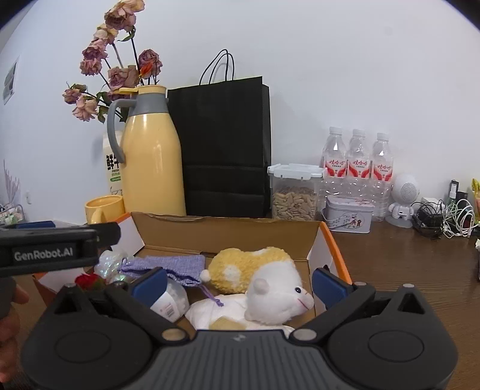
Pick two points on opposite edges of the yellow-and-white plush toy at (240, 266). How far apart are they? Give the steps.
Real size ≈ 8.6 cm
Edge pixels: (212, 284), (273, 246)
Size in the image = √((273 − 212)² + (284 − 246)²) = 72 px
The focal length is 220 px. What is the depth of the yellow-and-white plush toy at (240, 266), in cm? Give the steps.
Depth = focal length × real size / size in the image = 220 × 8.6 / 72 = 26.3 cm
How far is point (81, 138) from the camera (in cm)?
72.5
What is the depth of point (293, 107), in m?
0.510
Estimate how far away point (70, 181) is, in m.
0.824
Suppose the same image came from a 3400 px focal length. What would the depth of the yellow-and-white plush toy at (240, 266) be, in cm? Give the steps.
Depth = focal length × real size / size in the image = 3400 × 8.6 / 72 = 406.1 cm
